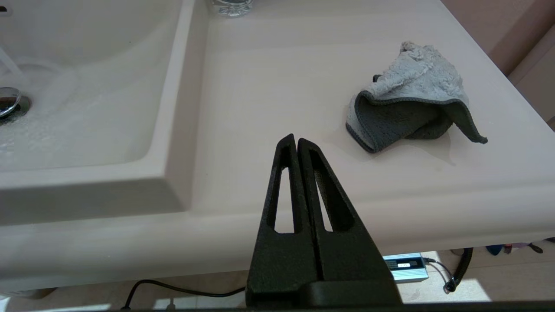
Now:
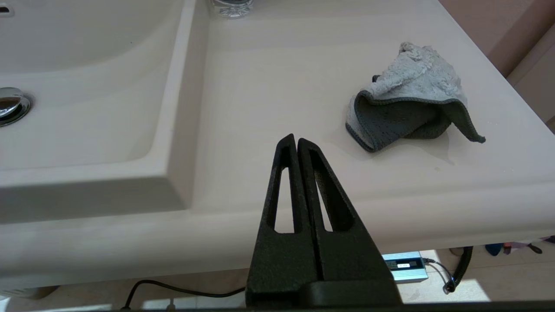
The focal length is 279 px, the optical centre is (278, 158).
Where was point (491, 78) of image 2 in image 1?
[493, 78]
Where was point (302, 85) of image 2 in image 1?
[302, 84]
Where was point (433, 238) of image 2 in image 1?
[433, 240]
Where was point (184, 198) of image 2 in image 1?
[183, 199]
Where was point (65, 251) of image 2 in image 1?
[62, 253]
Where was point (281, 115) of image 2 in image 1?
[280, 115]
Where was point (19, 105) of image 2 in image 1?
[17, 105]
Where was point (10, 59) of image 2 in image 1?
[8, 59]
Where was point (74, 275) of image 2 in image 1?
[72, 277]
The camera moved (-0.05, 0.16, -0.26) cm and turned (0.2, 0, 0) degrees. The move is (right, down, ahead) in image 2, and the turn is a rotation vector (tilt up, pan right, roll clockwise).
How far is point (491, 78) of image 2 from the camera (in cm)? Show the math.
Same point in image 1: (493, 78)
Lens distortion: small
Without the rotation = (493, 78) rotated by (-0.2, 0, 0) degrees = (493, 79)
Shift in x = 493 - 491 = 2 px, too small to triangulate
Estimated depth ~ 33.7 cm
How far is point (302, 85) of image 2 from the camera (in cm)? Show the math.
Same point in image 1: (302, 84)
Lens distortion: small
Without the rotation = (302, 84) rotated by (-0.2, 0, 0) degrees = (302, 85)
Shift in x = 302 - 302 = 0 px, too small to triangulate
Estimated depth ~ 32.5 cm
